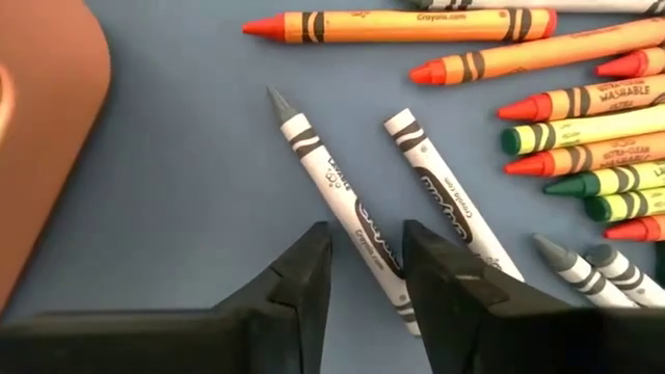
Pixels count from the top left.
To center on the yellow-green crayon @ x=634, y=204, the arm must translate right.
